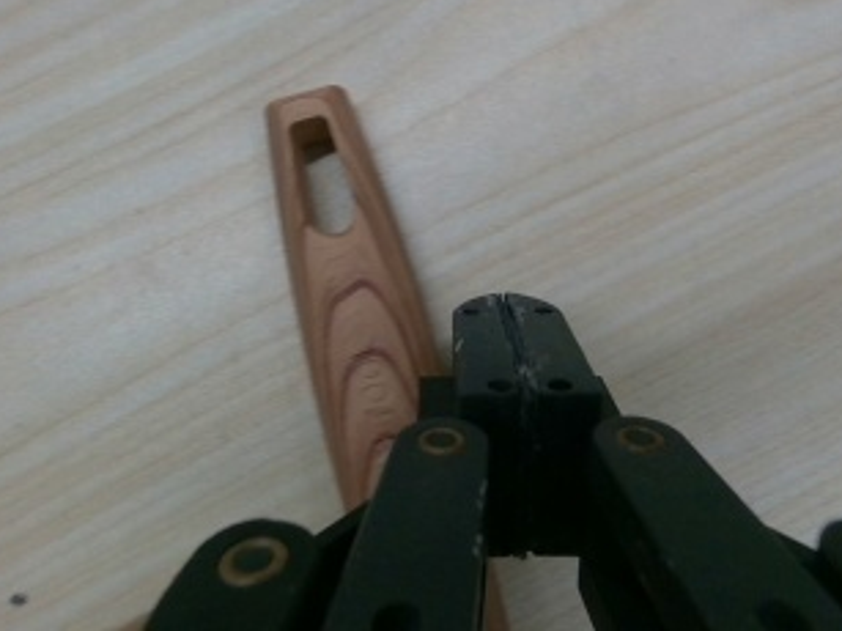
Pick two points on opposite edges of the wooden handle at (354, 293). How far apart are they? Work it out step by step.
True span ≈ 2.3 cm
Edges: (298, 306), (416, 281)
Apparent span = √((416 − 298)² + (306 − 281)²) = 121 px
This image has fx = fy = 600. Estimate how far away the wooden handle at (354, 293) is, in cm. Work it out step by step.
Depth = focal length × true span / apparent span = 600 × 2.3 / 121 = 11.4 cm
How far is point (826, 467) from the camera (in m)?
0.123
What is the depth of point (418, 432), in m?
0.071
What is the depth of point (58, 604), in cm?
12.0
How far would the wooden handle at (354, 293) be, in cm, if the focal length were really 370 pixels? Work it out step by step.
Depth = focal length × true span / apparent span = 370 × 2.3 / 121 = 7.0 cm
